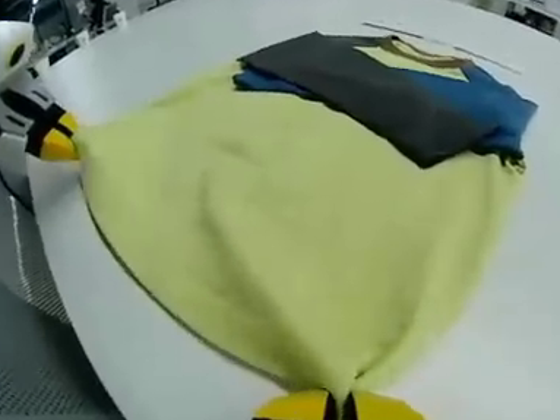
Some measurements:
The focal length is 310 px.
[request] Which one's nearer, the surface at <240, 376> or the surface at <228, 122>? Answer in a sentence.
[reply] Comparing the surface at <240, 376> and the surface at <228, 122>, the smaller distance from the camera belongs to the surface at <240, 376>.
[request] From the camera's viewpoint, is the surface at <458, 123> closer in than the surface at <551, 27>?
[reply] Yep.
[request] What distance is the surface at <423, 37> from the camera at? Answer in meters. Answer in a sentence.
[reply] In this image, the depth of the surface at <423, 37> is roughly 0.41 m.
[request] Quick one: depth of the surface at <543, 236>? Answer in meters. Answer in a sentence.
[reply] The camera depth at the surface at <543, 236> is 0.14 m.
